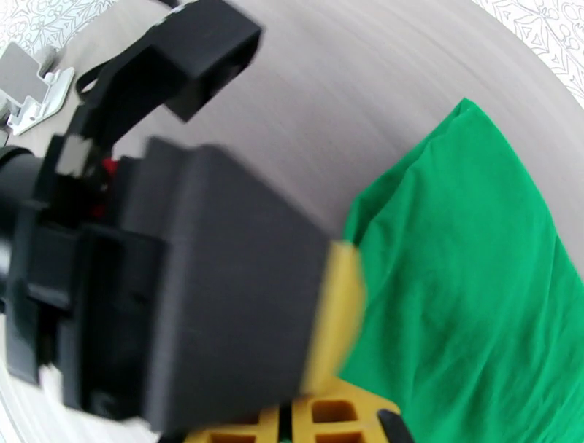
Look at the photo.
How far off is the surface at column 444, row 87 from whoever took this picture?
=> 0.187 m
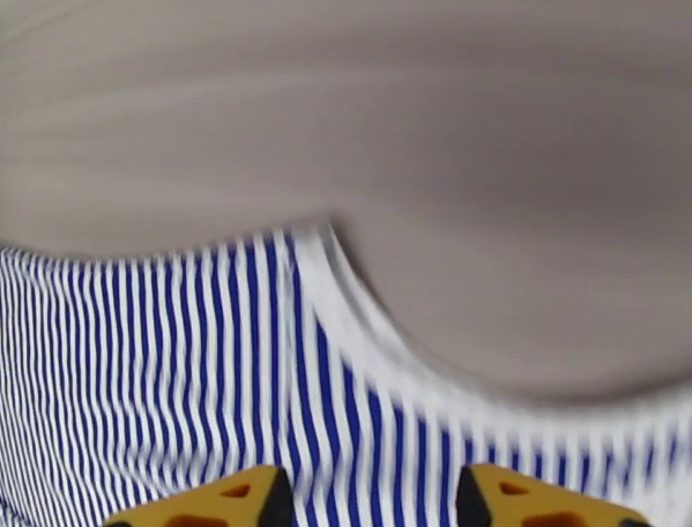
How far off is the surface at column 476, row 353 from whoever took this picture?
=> 0.176 m
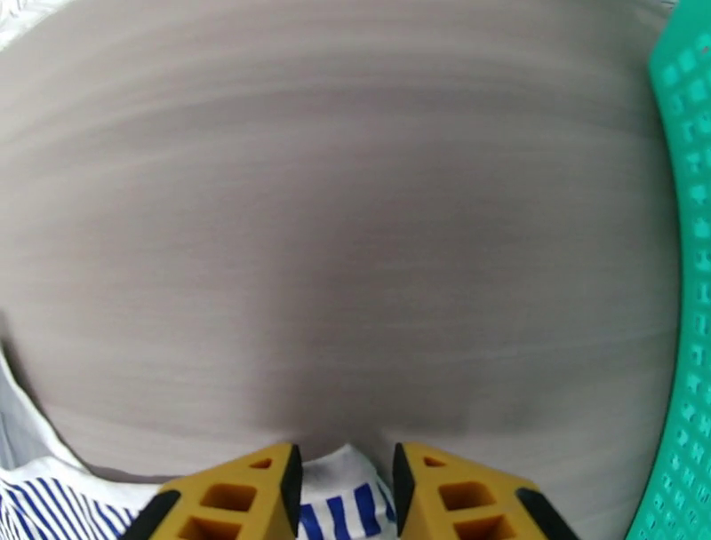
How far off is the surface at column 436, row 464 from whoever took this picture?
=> 0.075 m
